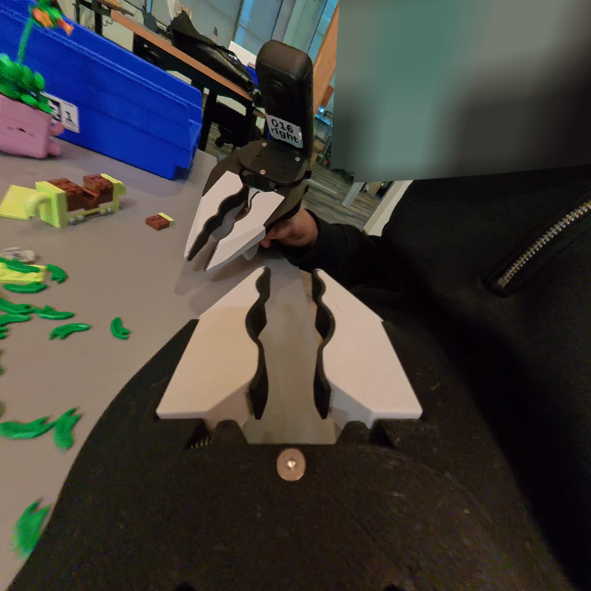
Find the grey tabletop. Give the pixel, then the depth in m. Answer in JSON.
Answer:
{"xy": [128, 249], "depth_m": 0.229}

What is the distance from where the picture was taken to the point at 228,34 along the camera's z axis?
15.886 ft

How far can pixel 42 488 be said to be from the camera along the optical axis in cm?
10.6

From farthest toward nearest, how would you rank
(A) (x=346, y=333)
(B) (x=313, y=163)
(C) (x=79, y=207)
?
(B) (x=313, y=163), (C) (x=79, y=207), (A) (x=346, y=333)

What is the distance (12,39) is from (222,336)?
1.334 feet

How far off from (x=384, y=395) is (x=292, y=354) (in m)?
0.164

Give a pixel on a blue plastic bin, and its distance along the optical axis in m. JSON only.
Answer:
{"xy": [121, 102], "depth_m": 0.295}

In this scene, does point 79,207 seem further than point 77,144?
No

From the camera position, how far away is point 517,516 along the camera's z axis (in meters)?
0.047

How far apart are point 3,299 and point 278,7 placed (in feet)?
23.986

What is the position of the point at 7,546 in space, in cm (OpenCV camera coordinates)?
(-10.7, 9.3, 9.2)

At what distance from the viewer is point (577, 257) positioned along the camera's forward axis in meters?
0.146

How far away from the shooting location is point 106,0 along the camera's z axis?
273.6 centimetres

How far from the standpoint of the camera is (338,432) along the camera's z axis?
0.622ft

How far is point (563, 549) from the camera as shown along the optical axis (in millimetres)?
132

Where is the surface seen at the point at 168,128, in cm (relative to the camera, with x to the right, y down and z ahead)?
(-16.4, -21.6, 32.0)

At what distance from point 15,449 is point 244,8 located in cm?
721.7

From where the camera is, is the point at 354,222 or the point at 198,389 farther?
the point at 354,222

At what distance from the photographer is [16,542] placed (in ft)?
0.306
